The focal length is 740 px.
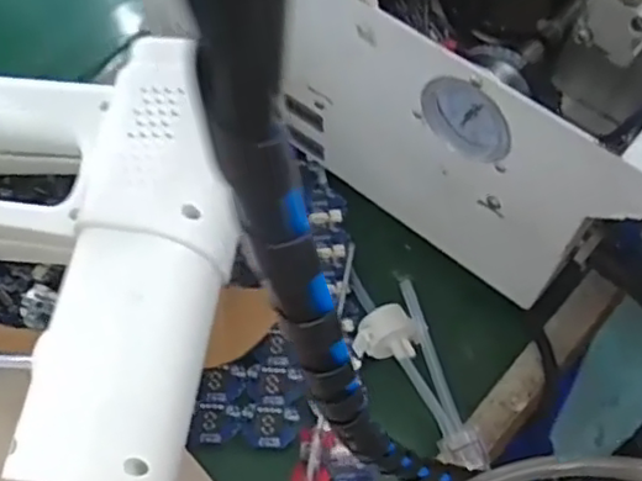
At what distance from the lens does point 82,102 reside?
357 millimetres

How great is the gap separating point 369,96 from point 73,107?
0.144 meters

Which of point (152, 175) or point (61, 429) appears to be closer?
point (61, 429)

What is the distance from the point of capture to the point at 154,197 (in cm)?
30.8

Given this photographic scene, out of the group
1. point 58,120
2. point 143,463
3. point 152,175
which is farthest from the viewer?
point 58,120

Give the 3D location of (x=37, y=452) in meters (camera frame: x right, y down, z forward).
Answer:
(-0.107, 0.080, 0.273)

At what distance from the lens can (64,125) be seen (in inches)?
14.16

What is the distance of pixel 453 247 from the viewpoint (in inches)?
16.32

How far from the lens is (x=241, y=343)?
0.397m

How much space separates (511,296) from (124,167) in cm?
21.8

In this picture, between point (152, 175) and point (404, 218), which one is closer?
point (152, 175)

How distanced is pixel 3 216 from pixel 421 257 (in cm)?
23.1

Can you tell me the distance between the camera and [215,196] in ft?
1.044

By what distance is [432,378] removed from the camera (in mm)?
391

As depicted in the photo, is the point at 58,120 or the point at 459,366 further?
the point at 459,366

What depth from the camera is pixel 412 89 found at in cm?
34.2

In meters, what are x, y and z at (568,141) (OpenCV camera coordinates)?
(0.096, -0.038, 0.296)

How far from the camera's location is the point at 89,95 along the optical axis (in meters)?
0.358

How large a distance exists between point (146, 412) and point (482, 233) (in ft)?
0.638

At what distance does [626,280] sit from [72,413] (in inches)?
10.89

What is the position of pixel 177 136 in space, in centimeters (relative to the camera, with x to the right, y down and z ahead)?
(-6.3, -4.5, 32.3)

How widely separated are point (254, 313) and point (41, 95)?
0.156m

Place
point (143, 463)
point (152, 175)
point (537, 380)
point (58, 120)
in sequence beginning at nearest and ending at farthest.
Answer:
point (143, 463), point (152, 175), point (58, 120), point (537, 380)
